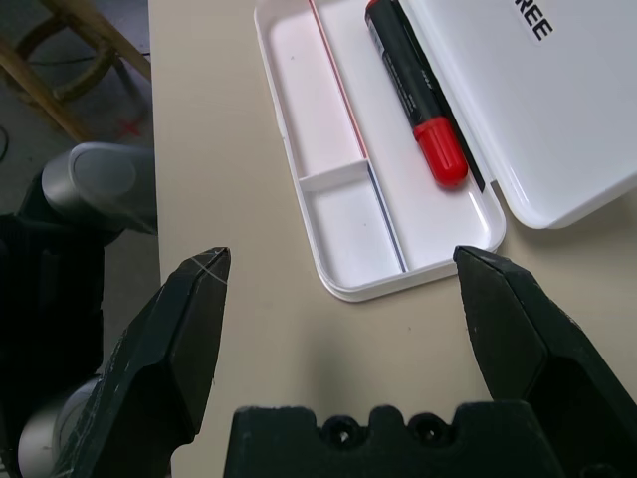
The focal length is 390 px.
Operator: Using depth, how far is the spot at pixel column 302, row 404 from the wooden stool @ column 71, row 61?
[a] 64.3 in
[b] 94.9 in
Robot: a
Operator: From this vantage point, how far off is the spot at pixel column 324, row 90?
[a] 15.6 in
[b] 5.0 in
[c] 2.8 in
[d] 8.9 in
Robot: d
Operator: Estimate depth: the spot at pixel column 554, row 231.
[a] 11.4 in
[b] 7.0 in
[c] 18.4 in
[d] 4.4 in
Robot: b
